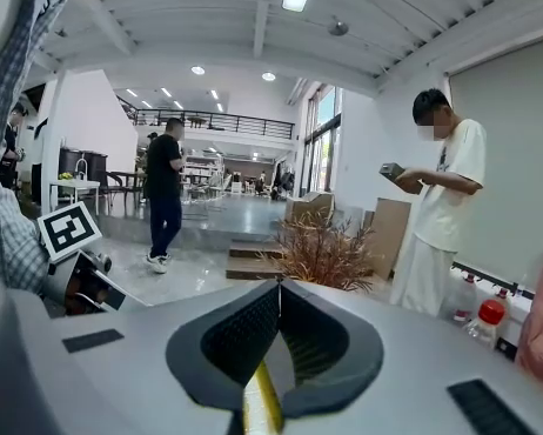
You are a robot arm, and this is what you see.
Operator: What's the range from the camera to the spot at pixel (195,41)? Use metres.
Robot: 1.66
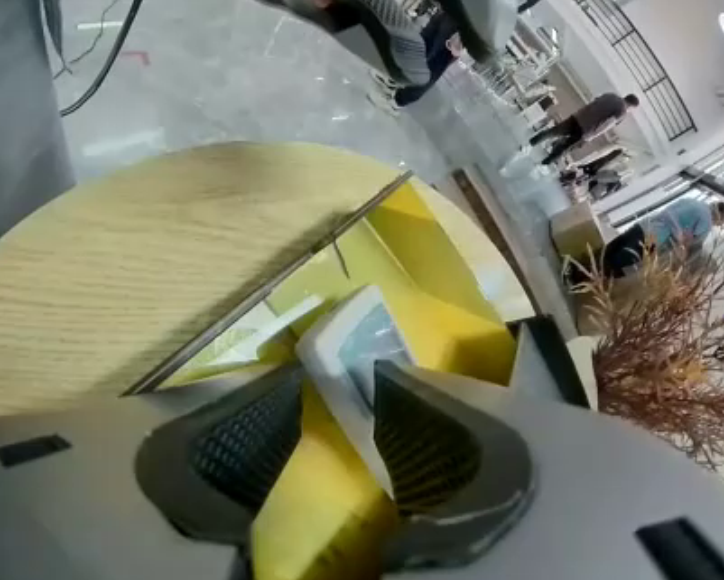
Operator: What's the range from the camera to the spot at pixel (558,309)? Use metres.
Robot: 2.15
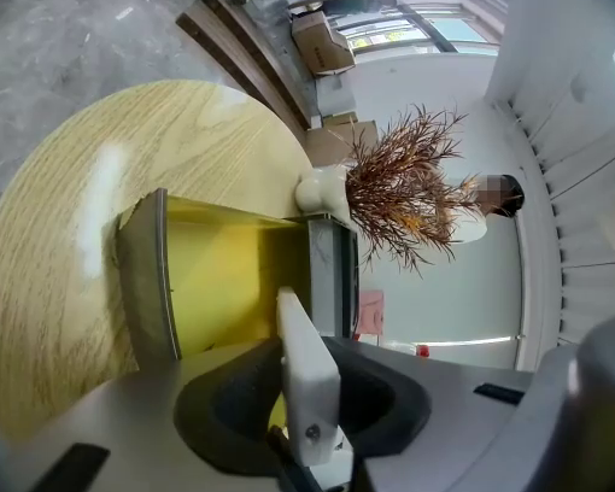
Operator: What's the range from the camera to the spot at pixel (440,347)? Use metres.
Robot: 1.57
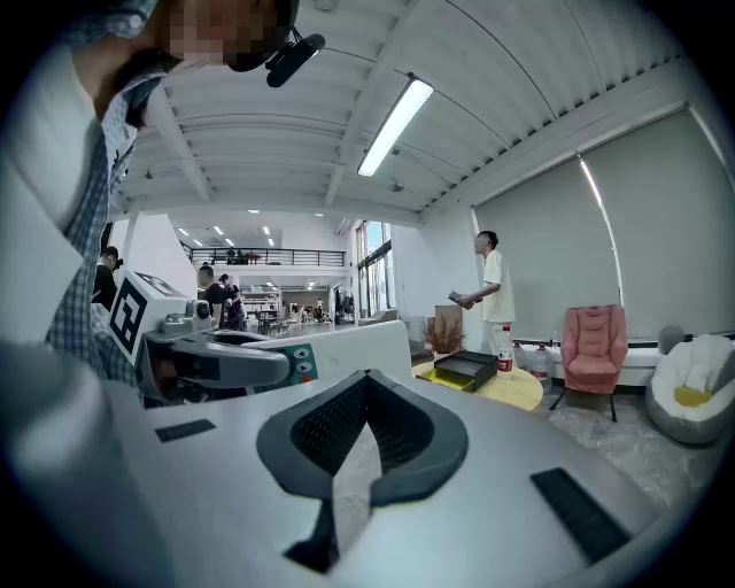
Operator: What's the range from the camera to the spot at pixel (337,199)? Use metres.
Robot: 2.71
